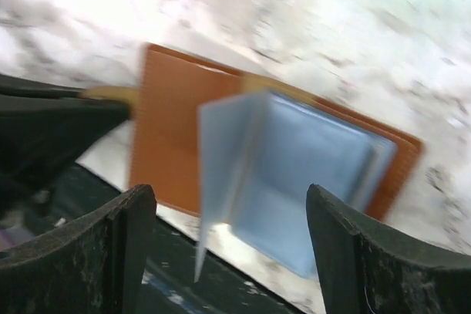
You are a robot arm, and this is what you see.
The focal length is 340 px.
Question: How far ahead of the fingertips, along the approach axis, is the brown card holder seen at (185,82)? No need to be exact. Answer in a sentence.
Answer: The fingertips would draw level with the brown card holder after a forward move of 68 millimetres.

Question: how much left or right till im lined up with the brown card holder
No need to be exact. Answer in a sentence.
Answer: Taken left-right from the claw, the brown card holder is located 26 millimetres left.

